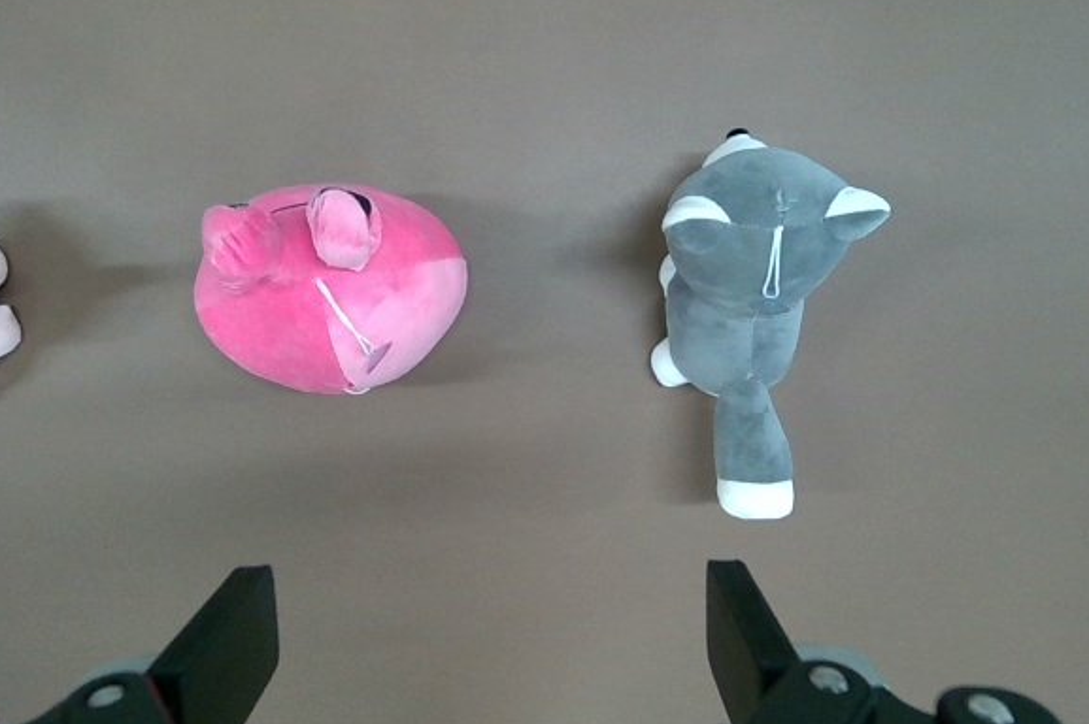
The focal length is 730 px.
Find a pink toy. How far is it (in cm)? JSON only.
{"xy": [329, 283], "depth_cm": 45.6}
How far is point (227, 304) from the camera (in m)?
0.48
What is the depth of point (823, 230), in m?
0.45
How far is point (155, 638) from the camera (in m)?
0.62
